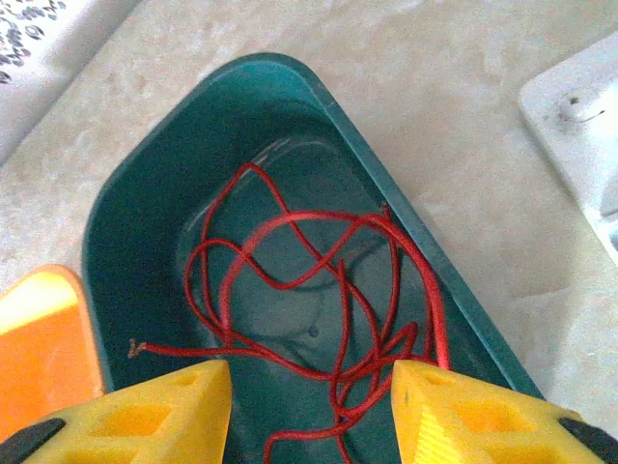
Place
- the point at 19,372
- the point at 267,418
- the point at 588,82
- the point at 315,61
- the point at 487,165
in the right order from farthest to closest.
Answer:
the point at 19,372 > the point at 315,61 > the point at 267,418 > the point at 487,165 > the point at 588,82

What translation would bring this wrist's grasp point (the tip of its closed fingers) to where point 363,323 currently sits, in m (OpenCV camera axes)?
(0.027, 0.009, 0.099)

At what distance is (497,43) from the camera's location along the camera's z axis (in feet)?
0.62

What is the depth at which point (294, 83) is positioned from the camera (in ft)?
0.57

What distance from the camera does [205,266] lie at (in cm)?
24.4

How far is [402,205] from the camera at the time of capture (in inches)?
5.11

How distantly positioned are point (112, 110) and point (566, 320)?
1.202ft

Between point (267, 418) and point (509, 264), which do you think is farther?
point (267, 418)

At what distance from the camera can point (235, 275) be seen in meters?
0.23

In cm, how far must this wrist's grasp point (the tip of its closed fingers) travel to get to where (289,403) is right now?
12.5

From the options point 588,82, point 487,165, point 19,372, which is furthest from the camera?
point 19,372

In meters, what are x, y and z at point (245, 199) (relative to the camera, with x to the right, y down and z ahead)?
(-0.040, -0.023, 0.240)

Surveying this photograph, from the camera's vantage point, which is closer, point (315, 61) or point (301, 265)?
point (301, 265)

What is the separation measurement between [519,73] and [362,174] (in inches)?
3.49

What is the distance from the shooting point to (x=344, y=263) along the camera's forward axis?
0.665 ft

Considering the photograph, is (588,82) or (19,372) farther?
(19,372)

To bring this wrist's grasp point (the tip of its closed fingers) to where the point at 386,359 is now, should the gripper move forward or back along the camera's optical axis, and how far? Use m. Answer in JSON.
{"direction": "forward", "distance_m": 0.086}

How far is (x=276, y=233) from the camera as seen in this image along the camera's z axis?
8.91 inches

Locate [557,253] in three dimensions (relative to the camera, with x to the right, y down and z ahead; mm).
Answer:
(107, 8, 162)

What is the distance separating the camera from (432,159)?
0.19 m

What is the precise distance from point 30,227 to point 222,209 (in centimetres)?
24.8

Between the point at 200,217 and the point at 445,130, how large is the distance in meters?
0.16

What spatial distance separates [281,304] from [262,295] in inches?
0.58

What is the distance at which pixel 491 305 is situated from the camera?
17.0 centimetres

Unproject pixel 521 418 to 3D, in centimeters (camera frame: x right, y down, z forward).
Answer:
(3.7, 3.2, 6.5)

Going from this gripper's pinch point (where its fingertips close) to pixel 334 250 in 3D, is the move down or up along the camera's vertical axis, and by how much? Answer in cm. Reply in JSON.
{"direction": "up", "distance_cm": 2.8}

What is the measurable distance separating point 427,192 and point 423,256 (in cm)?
7.0
